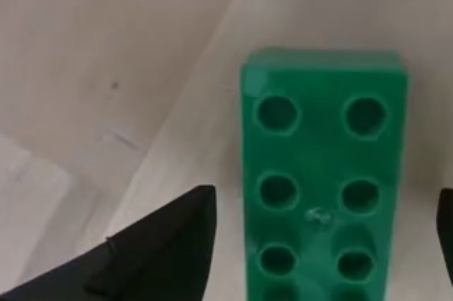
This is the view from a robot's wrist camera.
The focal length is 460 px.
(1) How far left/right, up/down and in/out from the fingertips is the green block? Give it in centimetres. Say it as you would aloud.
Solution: zero centimetres to the left / one centimetre up / one centimetre back
